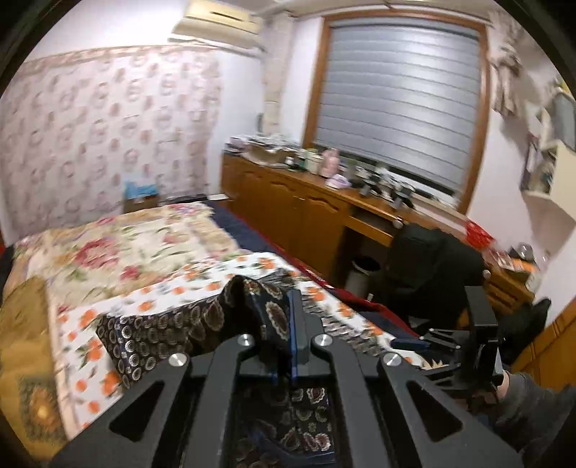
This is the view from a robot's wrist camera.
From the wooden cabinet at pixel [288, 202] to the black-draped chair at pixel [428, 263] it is 118 cm.
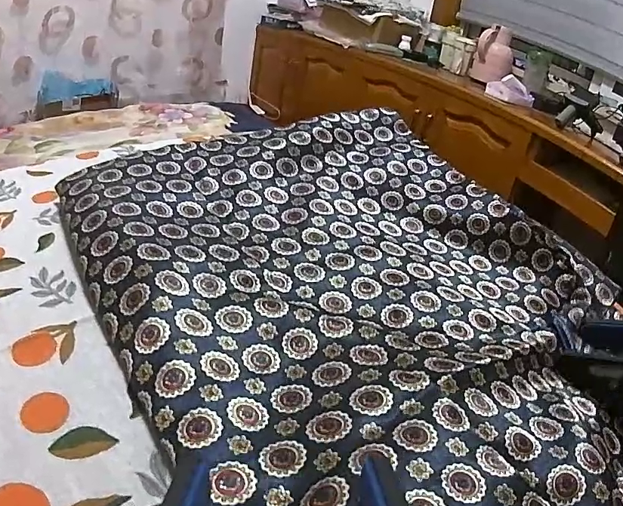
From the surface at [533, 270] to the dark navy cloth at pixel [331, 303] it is 15 cm.
